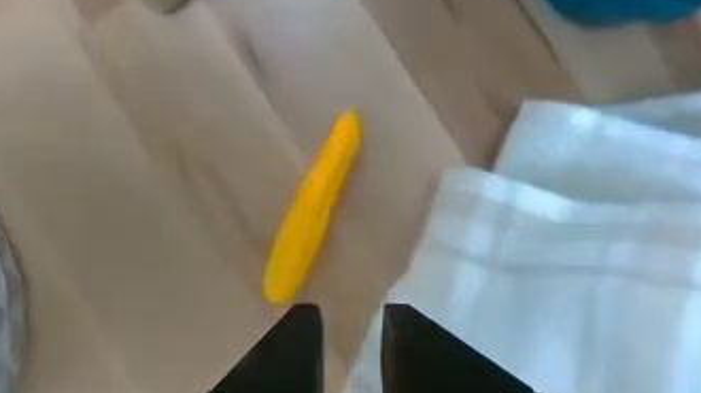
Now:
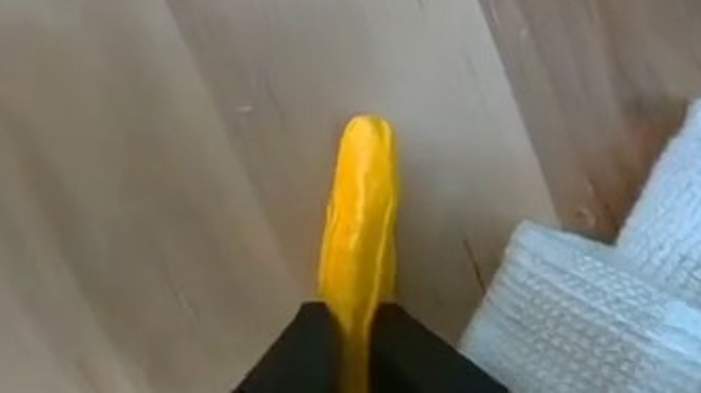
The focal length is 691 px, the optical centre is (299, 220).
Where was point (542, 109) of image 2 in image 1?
[450, 118]
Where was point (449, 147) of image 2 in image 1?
[406, 143]
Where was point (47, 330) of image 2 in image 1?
[224, 258]
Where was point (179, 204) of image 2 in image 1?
[281, 189]
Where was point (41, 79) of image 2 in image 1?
[213, 139]
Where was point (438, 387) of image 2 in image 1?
on the gripper
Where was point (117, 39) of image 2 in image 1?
[245, 116]
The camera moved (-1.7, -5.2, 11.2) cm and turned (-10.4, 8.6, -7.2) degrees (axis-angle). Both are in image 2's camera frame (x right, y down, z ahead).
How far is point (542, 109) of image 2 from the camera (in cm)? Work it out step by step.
Match in image 1: (450, 118)
Lens distortion: small
Corrected for the turn = (450, 118) rotated by (10.4, -8.6, 7.2) degrees = (368, 3)
Shift in x = 368 − 542 = -174 px
Pixels from centre = 368 − 299 = 69 px
Depth = (focal length × move right − pixels from centre × move ahead) / shift = (691 × (-1.7) − 69 × 11.2) / (-174) = (-1174.7 − 772.8) / (-174) = -1947.5 / (-174) = 11.2 cm
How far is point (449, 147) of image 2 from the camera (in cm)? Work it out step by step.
Match in image 1: (406, 143)
Lens distortion: small
Corrected for the turn = (406, 143) rotated by (10.4, -8.6, 7.2) degrees = (320, 22)
Shift in x = 320 − 449 = -129 px
Pixels from centre = 320 − 299 = 21 px
Depth = (focal length × move right − pixels from centre × move ahead) / shift = (691 × (-1.7) − 21 × 11.2) / (-129) = (-1174.7 − 235.2) / (-129) = -1409.9 / (-129) = 10.9 cm
